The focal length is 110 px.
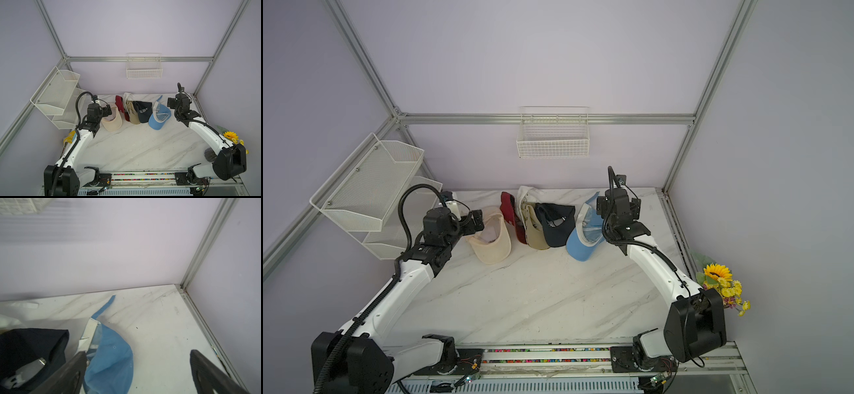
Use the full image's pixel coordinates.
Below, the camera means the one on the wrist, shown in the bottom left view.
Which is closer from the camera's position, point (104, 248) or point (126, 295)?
point (104, 248)

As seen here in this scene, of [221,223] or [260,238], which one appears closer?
[260,238]

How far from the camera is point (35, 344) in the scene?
0.287 metres

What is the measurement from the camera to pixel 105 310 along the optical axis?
1.408 feet

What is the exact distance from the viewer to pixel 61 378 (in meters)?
0.070

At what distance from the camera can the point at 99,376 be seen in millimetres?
261

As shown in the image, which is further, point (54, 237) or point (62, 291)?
point (62, 291)

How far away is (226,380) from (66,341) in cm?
33.5

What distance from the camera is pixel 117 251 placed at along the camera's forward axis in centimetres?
38.3

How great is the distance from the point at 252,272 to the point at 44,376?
0.586 metres

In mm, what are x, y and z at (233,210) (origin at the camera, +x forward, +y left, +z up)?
(306, -313, 240)

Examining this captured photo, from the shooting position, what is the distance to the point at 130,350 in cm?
31.6

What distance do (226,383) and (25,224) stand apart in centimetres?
45.1

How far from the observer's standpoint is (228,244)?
334mm

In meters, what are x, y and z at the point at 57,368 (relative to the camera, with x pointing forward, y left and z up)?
(0.288, 0.182, -0.169)

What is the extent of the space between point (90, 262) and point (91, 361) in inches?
11.47

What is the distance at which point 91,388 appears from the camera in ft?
0.798
